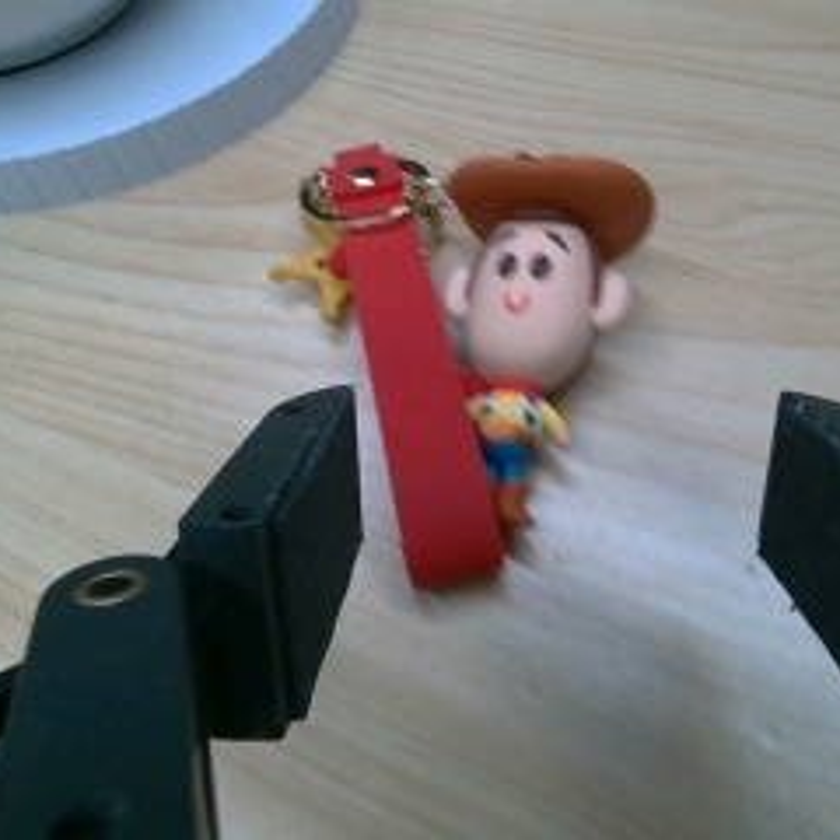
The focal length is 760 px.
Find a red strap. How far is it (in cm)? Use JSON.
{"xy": [442, 484], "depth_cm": 12.8}
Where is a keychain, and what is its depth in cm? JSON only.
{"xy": [558, 211], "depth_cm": 14.4}
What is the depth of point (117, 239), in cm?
18.2
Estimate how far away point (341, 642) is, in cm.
13.0
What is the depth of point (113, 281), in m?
0.17
